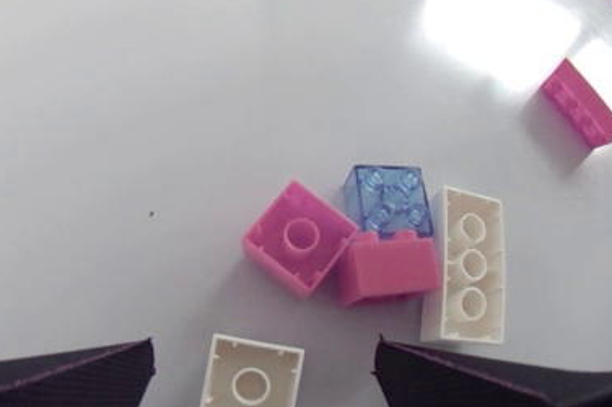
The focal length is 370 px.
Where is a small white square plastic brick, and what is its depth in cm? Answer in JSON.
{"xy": [251, 385], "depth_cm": 12.2}
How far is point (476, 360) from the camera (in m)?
0.071
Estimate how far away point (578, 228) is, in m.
0.162
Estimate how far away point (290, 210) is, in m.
0.138
